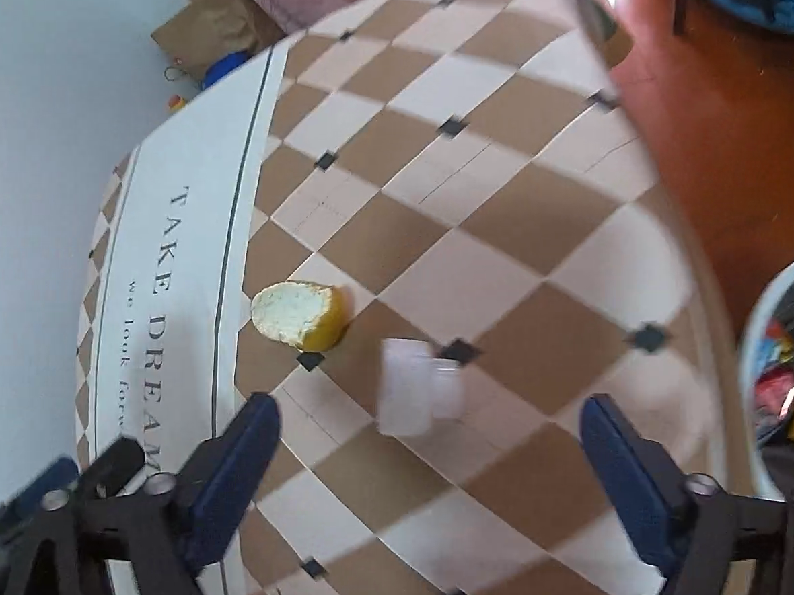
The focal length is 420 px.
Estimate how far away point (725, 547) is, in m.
0.047
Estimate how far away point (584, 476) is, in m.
0.146
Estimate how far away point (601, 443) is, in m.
0.091
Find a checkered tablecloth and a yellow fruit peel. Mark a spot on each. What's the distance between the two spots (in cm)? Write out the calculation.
Checkered tablecloth: pixel (500, 205), depth ≈ 18.9 cm
Yellow fruit peel: pixel (300, 316), depth ≈ 19.5 cm
Gap in the image plane ≈ 10.9 cm
Depth gap = 19.5 - 18.9 = 0.6 cm
Straight-line distance = sqrt(gap in the image plane^2 + depth gap^2) = sqrt(10.9^2 + 0.6^2) = 10.9 cm
